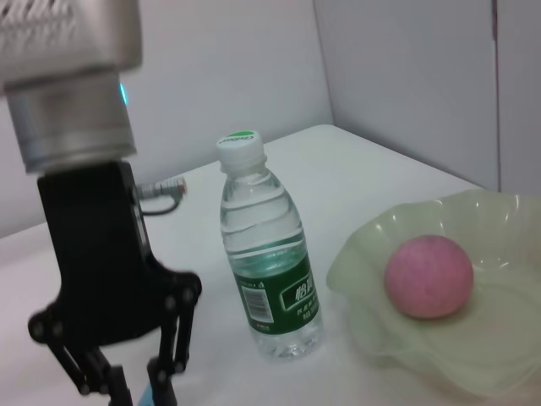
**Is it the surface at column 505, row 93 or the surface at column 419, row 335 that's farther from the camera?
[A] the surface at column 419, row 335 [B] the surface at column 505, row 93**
B

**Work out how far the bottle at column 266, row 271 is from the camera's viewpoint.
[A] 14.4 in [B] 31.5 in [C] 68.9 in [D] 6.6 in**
A

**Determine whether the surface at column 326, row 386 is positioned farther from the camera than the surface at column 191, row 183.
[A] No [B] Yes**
A

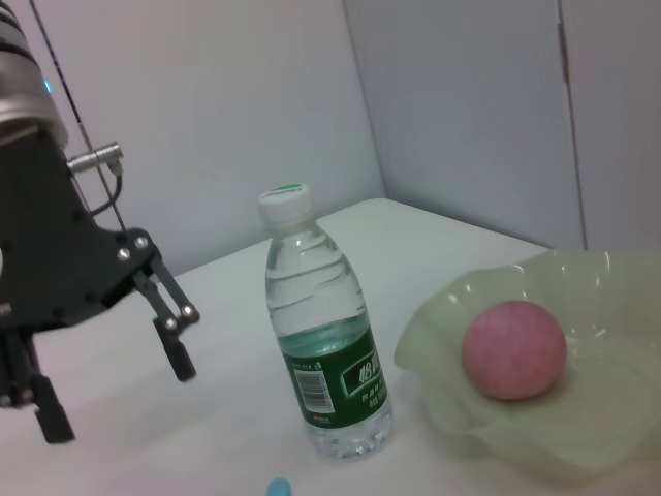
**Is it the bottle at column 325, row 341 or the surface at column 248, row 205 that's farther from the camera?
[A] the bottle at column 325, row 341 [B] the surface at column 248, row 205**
B

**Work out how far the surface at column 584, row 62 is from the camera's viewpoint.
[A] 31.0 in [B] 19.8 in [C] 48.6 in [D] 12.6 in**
B

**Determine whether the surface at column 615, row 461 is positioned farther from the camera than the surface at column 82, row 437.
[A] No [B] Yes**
A

